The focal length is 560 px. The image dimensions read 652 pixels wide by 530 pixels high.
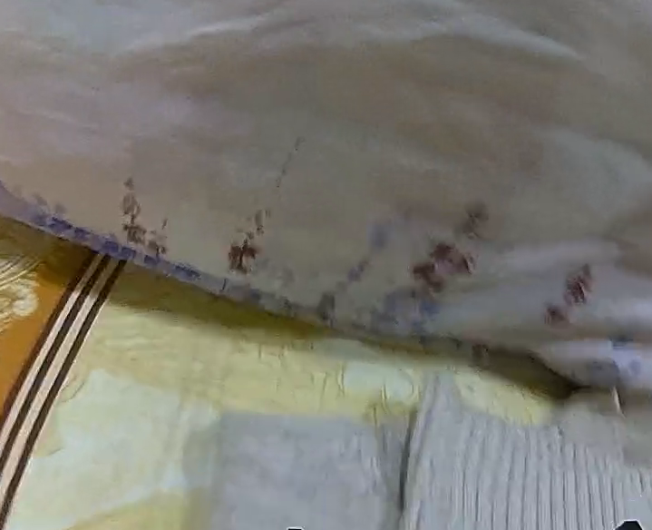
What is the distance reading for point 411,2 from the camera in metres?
0.114

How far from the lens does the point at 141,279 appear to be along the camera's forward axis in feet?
0.685

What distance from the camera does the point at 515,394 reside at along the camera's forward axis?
218 mm

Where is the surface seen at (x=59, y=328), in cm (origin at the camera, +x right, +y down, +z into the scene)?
(-9.6, 1.7, 18.3)

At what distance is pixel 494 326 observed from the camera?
20.1 cm

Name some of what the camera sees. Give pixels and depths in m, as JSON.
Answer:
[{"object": "yellow bedspread", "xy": [124, 458], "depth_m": 0.160}]

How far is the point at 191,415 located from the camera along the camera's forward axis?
0.178m

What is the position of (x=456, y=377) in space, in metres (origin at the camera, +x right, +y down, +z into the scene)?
(0.051, 0.044, 0.213)

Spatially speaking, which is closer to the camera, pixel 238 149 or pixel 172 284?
pixel 238 149

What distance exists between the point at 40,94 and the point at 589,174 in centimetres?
15.6

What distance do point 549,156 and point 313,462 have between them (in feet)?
0.375

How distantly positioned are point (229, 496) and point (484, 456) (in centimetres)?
9.4

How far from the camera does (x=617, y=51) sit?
11.3 centimetres

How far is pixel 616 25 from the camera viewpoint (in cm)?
10.9

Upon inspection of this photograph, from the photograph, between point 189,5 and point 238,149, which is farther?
point 238,149

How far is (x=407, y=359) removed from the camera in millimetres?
215

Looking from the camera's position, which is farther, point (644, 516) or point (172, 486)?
point (644, 516)
